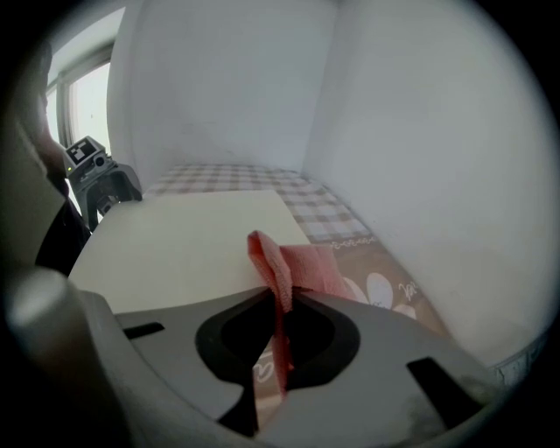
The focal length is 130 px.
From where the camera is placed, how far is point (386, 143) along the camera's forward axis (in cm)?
28.4

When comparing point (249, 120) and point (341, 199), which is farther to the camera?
point (249, 120)

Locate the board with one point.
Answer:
(185, 246)

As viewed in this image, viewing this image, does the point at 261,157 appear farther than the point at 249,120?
Yes

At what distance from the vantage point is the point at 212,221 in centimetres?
18.2

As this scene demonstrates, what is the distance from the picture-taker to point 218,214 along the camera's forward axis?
0.643 feet

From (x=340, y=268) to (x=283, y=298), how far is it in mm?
171

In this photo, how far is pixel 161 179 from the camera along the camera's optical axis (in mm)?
375

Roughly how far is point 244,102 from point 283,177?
41.5 cm

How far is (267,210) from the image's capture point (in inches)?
8.95

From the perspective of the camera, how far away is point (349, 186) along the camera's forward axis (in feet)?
1.430

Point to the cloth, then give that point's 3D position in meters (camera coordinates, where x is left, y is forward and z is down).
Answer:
[284,263], at (-0.004, 0.102, 0.035)

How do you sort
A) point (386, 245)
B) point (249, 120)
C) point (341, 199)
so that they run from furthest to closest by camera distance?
point (249, 120) → point (341, 199) → point (386, 245)

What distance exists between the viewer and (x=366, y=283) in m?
0.196

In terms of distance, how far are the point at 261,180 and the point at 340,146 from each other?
34.3 cm

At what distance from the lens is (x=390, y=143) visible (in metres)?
0.272

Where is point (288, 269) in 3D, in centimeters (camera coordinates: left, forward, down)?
(-0.7, 9.9, 3.9)

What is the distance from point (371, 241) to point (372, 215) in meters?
0.099

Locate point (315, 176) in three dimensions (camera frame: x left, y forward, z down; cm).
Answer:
(-17.9, 63.4, -22.0)
